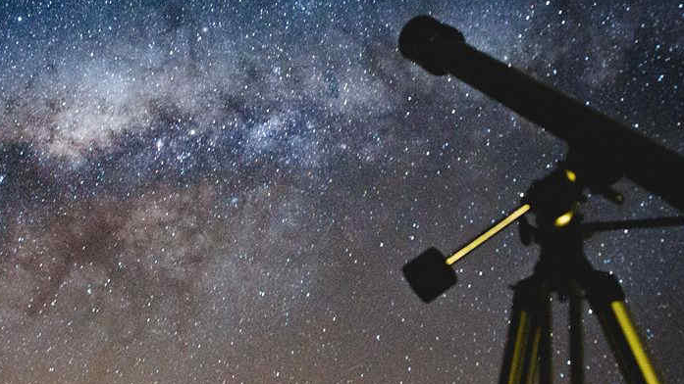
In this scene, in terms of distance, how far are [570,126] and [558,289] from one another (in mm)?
641

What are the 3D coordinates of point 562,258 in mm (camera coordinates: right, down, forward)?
(807, 246, 2220)

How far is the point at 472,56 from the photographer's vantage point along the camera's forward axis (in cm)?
285

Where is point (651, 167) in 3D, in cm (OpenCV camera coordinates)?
(112, -9, 223)

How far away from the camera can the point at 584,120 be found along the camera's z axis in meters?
2.37

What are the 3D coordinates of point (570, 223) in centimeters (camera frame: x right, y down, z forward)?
(86, 12, 229)

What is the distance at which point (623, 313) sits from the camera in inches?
79.5

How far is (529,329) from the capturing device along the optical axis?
2.22 m

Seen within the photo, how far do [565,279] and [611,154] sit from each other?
1.63 feet

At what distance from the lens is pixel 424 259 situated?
2369mm

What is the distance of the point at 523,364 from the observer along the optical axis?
2.19 m

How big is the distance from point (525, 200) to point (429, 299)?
0.54 metres

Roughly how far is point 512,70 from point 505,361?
1284mm

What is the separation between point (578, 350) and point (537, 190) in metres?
0.61

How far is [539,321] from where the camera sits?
7.22 feet

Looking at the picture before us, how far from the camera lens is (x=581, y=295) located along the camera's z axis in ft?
7.25

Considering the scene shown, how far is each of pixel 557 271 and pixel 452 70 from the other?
1.15 m

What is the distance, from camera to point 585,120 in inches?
93.6
